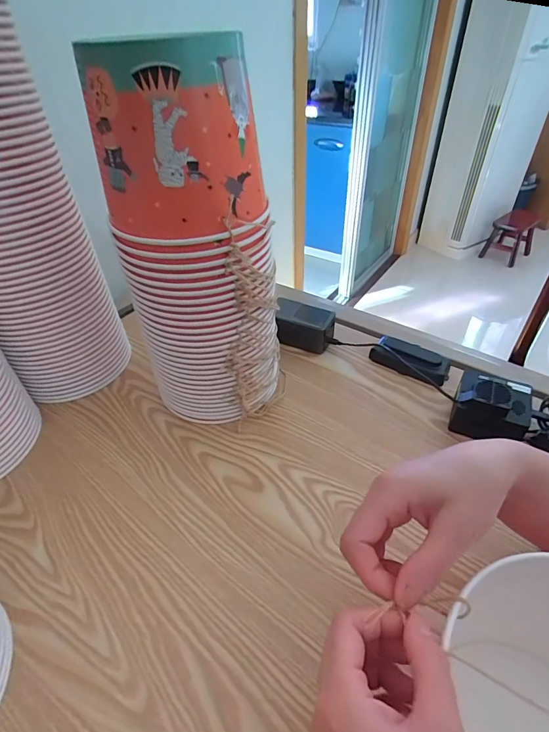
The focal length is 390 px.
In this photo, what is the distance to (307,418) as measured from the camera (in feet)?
1.620

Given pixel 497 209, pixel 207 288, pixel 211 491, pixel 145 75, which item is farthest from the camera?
pixel 497 209

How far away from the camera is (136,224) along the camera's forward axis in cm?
33.5

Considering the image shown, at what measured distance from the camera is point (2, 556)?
37.5 centimetres

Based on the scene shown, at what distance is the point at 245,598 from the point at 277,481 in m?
0.121

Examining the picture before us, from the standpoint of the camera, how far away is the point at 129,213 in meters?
0.333

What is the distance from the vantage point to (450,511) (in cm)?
22.6

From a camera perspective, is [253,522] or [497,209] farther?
[497,209]

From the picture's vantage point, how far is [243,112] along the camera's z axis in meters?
0.313

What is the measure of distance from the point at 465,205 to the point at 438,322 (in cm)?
83.6

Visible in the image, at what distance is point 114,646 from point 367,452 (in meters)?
0.306

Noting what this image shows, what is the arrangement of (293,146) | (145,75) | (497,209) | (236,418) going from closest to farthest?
(145,75), (236,418), (293,146), (497,209)

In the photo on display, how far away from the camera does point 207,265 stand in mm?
351

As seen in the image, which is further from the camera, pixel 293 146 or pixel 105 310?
pixel 293 146

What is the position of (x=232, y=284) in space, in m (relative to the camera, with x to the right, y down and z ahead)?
(-0.040, -0.078, 0.369)

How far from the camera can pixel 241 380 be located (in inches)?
17.62

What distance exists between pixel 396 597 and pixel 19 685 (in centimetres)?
30.4

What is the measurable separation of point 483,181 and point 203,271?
8.466ft

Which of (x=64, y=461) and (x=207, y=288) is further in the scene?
(x=64, y=461)

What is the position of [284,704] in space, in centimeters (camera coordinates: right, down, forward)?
(0.8, 25.3, 29.1)

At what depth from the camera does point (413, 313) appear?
1.985m

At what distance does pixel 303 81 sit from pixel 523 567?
129.4 cm

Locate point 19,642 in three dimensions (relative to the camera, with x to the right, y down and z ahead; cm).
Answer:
(-21.2, 23.0, 32.3)
